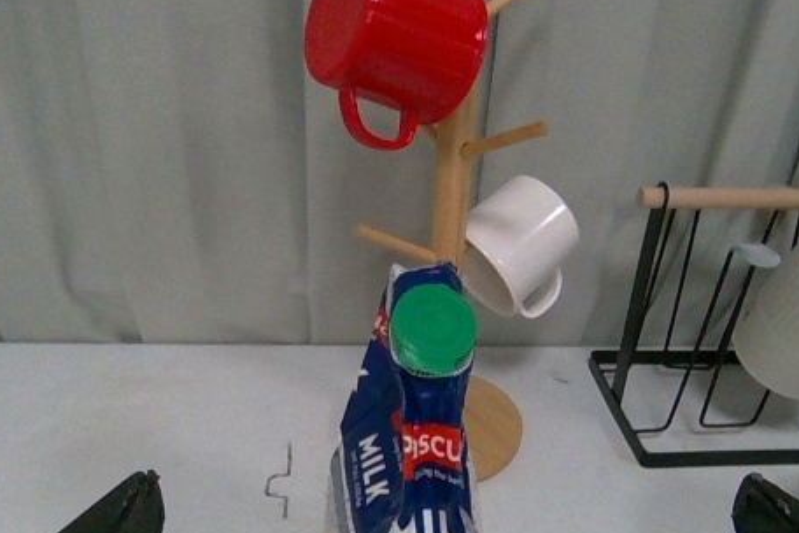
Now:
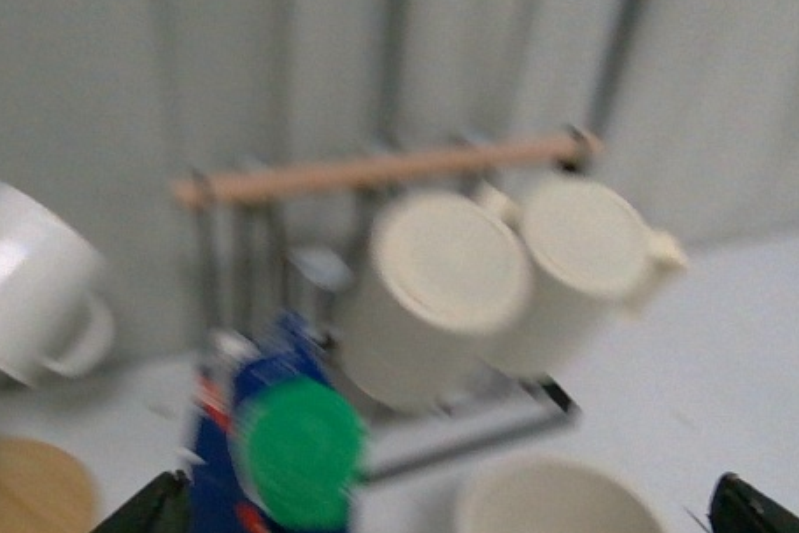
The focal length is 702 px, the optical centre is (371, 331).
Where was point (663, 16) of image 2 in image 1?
out of view
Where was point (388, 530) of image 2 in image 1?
hidden
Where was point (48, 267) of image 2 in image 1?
[549, 236]
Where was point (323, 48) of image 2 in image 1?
[757, 109]
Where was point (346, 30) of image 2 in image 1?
[778, 97]
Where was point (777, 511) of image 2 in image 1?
on the gripper
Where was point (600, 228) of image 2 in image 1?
out of view
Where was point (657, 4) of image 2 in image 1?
out of view
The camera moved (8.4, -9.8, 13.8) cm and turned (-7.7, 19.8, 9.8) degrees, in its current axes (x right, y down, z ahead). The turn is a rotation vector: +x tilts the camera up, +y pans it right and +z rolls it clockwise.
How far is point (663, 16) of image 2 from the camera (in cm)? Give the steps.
Same point in image 1: out of view, so can't triangulate
Depth ≈ 43.8 cm
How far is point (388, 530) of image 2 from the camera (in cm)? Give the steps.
Same point in image 1: hidden, so can't triangulate
Depth ≈ 37.9 cm
